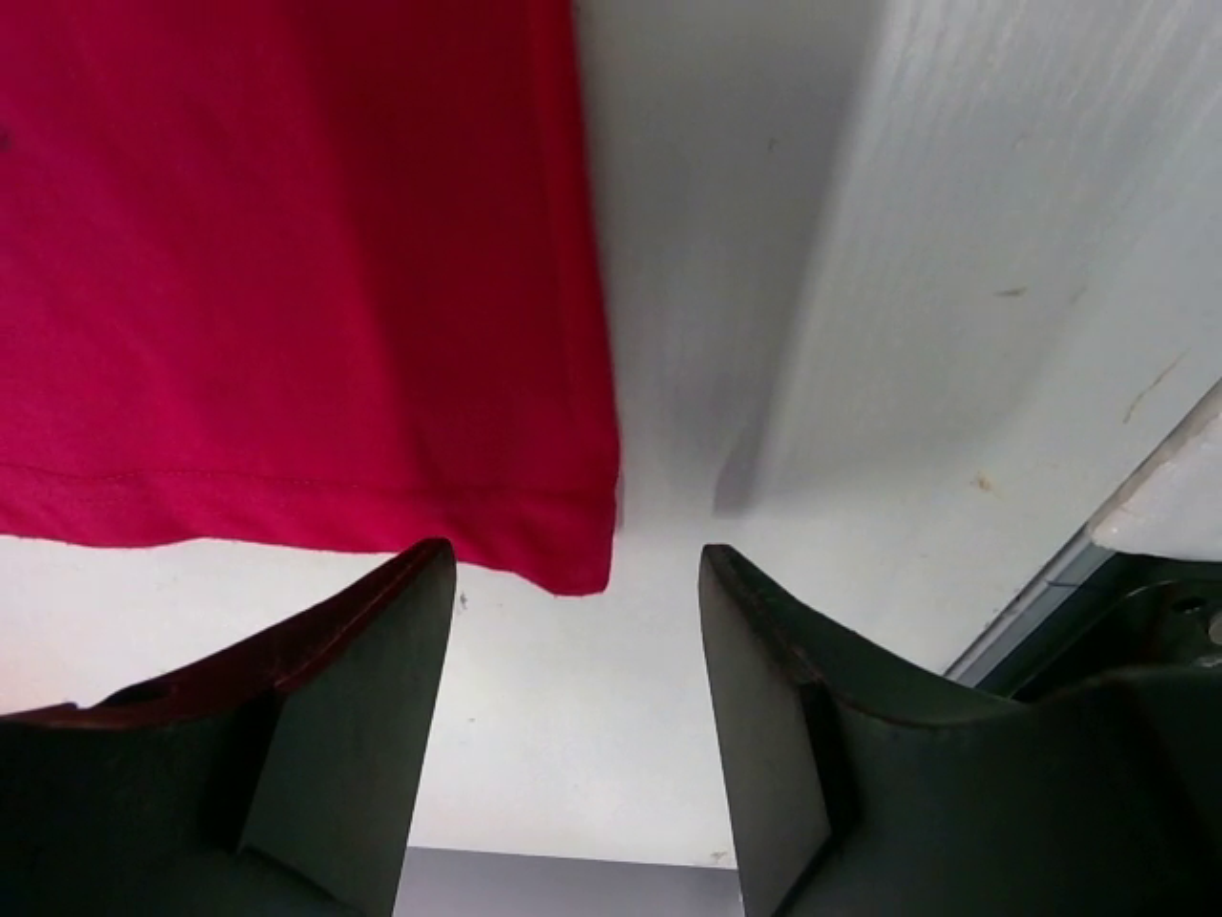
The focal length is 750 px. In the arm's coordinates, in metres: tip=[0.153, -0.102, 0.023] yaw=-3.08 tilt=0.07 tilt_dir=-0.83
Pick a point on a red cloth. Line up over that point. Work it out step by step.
Red cloth: pixel (302, 310)
Going straight down, the gripper lands at: (578, 523)
Gap right in the image ≈ -0.044 m
Gap up in the image ≈ 0.052 m
Image right, in the arm's axes = (cos(yaw), sin(yaw)) = (cos(-3.08), sin(-3.08)) = (-0.998, -0.062)
Image up, in the arm's axes = (-sin(yaw), cos(yaw)) = (0.062, -0.998)
Move = gap right · image right + gap up · image up = -0.044 · (-0.998, -0.062) + 0.052 · (0.062, -0.998) = (0.047, -0.049) m
Goal = tip + move = (0.153, -0.102) + (0.047, -0.049) = (0.200, -0.151) m
Length of the move = √(0.047² + (-0.049)²) = 0.068 m
Lined up already (within 0.02 m)? 0.068 ≥ 0.02, so no
